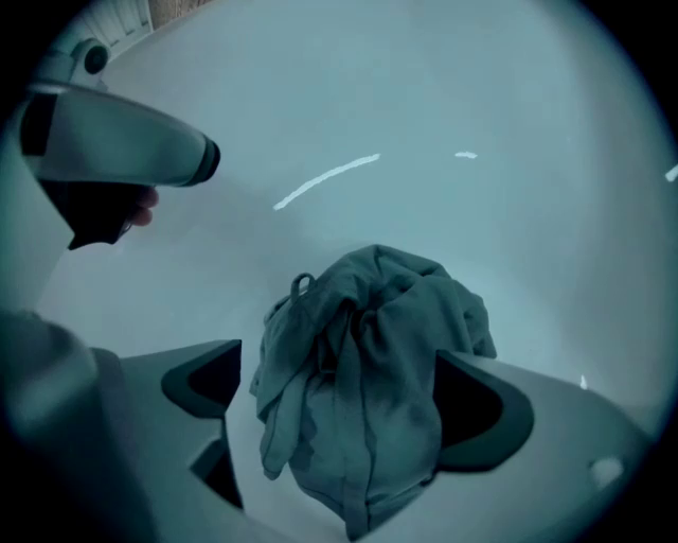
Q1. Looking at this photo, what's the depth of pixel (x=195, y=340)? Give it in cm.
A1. 20.3 centimeters

